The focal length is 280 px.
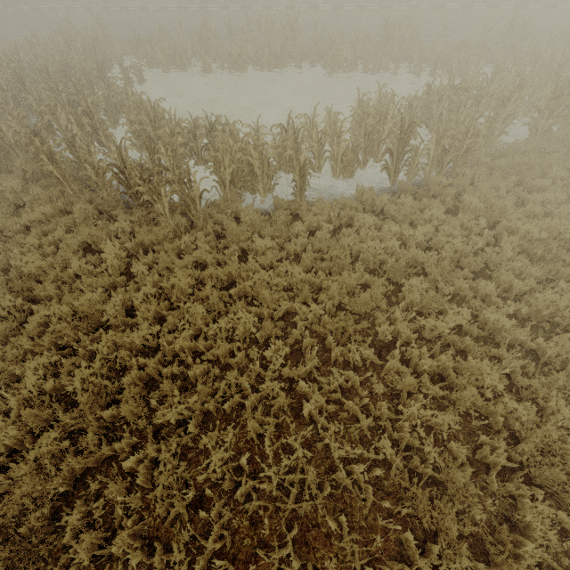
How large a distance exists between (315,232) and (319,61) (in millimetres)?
15495

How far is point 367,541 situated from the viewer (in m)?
3.70

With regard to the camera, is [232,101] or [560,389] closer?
[560,389]

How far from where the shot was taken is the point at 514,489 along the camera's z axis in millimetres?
3730

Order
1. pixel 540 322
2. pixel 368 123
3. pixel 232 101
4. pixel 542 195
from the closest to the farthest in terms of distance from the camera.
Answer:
pixel 540 322 < pixel 542 195 < pixel 368 123 < pixel 232 101

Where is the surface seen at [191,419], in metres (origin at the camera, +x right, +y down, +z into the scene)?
(-1.53, 2.22, 4.69)

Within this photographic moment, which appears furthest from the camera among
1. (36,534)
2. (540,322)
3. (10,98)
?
(10,98)

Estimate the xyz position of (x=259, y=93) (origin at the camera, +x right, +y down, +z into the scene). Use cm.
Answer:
(-142, -1070, 1596)

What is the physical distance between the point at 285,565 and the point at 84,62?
853 inches

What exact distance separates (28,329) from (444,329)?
7791 mm

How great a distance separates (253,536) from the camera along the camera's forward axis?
3760 millimetres

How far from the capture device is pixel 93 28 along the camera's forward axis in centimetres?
1998

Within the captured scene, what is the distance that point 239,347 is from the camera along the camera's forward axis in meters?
5.49

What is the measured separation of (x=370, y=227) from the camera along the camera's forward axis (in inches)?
297

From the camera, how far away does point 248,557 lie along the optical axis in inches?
143

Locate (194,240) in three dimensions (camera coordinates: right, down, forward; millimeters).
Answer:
(-2368, -1155, 7465)

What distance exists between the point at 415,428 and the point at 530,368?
252 cm

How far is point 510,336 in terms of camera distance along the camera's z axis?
5156 mm

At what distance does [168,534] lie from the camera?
12.5 ft

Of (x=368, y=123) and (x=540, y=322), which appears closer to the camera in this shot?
(x=540, y=322)

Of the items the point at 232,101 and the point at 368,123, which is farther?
the point at 232,101
